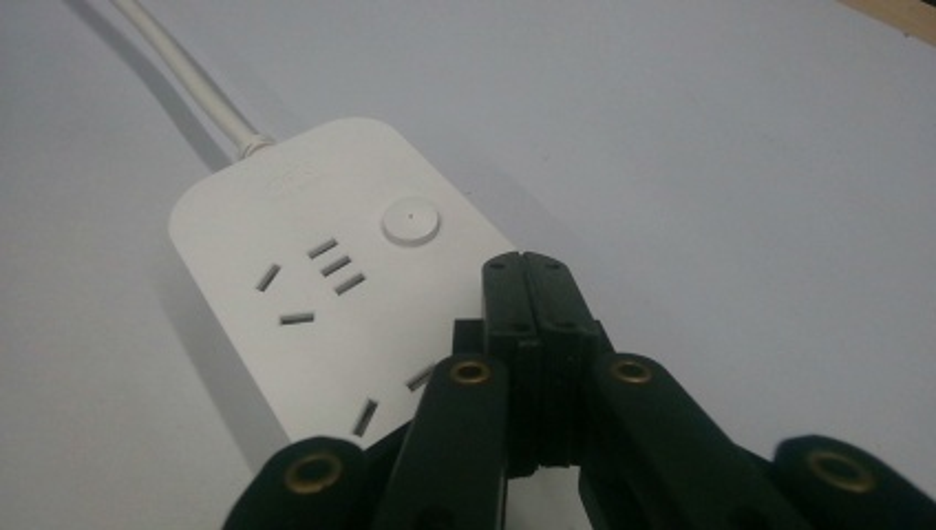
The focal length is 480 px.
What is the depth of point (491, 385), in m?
0.067
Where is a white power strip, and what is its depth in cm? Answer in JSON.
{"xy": [332, 241], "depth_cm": 12.1}
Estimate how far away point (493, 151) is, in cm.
18.6
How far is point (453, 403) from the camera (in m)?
0.063
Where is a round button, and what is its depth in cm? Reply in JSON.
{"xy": [411, 215], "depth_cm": 12.5}
